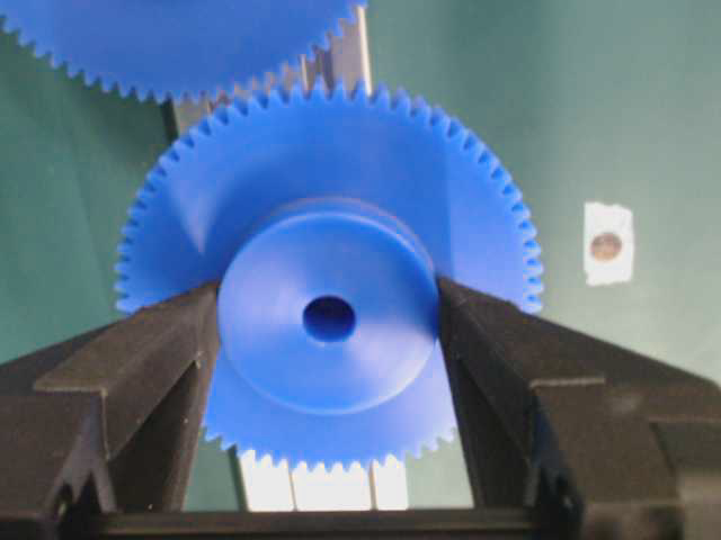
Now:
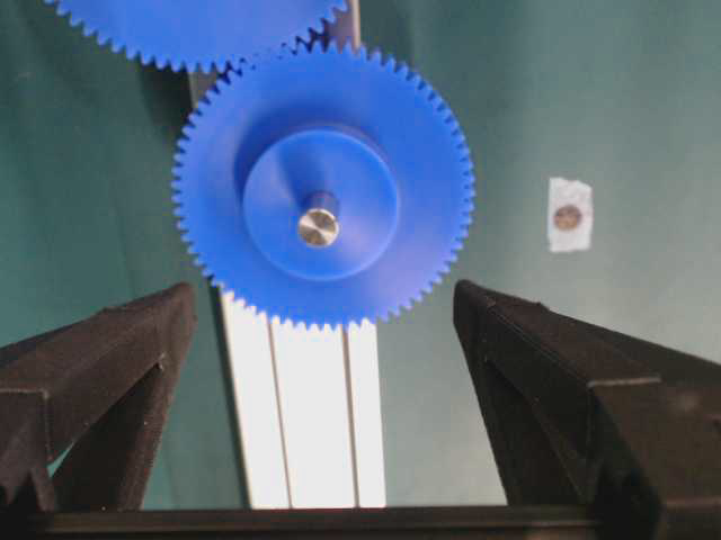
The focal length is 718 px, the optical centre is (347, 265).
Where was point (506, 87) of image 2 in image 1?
[532, 102]
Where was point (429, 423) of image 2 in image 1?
[455, 478]
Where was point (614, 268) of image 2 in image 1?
[660, 300]
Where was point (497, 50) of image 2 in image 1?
[520, 60]
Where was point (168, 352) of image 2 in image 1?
on the gripper
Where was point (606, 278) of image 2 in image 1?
[651, 312]
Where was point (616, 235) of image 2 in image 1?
[662, 264]
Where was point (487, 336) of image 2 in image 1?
on the gripper
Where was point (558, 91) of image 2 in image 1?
[592, 104]
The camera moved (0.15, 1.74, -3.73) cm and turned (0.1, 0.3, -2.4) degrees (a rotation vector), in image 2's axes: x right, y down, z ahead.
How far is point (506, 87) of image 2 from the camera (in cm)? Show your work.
Match in image 1: (532, 102)
Lens distortion: small
With the camera's turn undone = (532, 102) rotated by (-0.1, -0.3, 2.4) degrees = (535, 111)
Shift in x = 535 − 506 = 29 px
Pixels from centre = 535 − 347 = 188 px
Depth = (focal length × move right − pixels from centre × move ahead) / shift = (718 × 0.15 − 188 × (-3.73)) / 29 = (107.7 − (-701.24)) / 29 = 808.94 / 29 = 27.9 cm
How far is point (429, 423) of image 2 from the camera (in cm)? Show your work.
Match in image 1: (455, 478)
Lens distortion: small
With the camera's turn undone = (455, 478) rotated by (-0.1, -0.3, 2.4) degrees = (442, 483)
Shift in y = 483 − 423 = 60 px
Pixels from centre = 483 − 265 = 218 px
Depth = (focal length × move down − pixels from centre × move ahead) / shift = (718 × 1.74 − 218 × (-3.73)) / 60 = (1249.32 − (-813.14)) / 60 = 2062.46 / 60 = 34.4 cm
